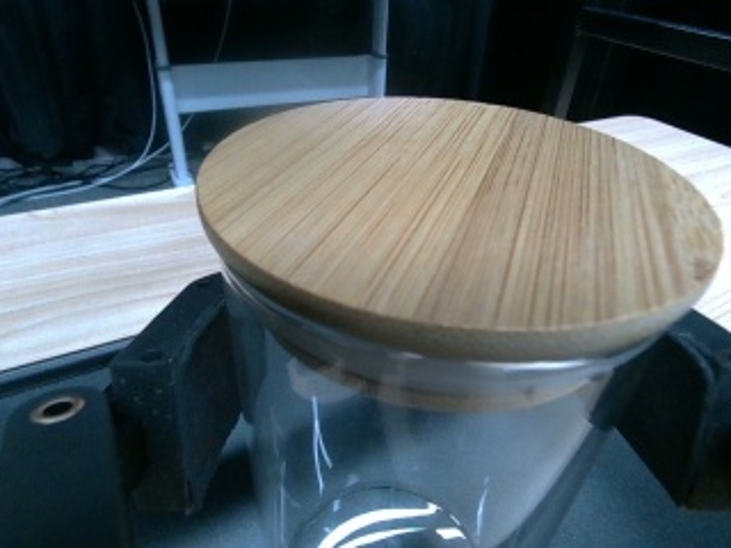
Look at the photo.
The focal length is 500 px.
distance from camera to pixel (x=638, y=503) (centimeters): 16.8
distance from camera to pixel (x=110, y=245) (centimeters): 29.7
distance from camera to pixel (x=5, y=240) (centimeters): 29.5
distance from camera to pixel (x=430, y=26) (centimeters): 207.2
distance from camera to pixel (x=151, y=524) (centimeters): 14.8
distance from camera to pixel (x=37, y=97) (centimeters): 164.8
depth at pixel (x=636, y=133) (centimeters): 51.2
dist pixel (x=110, y=245) to pixel (x=37, y=97) (centimeters): 175.1
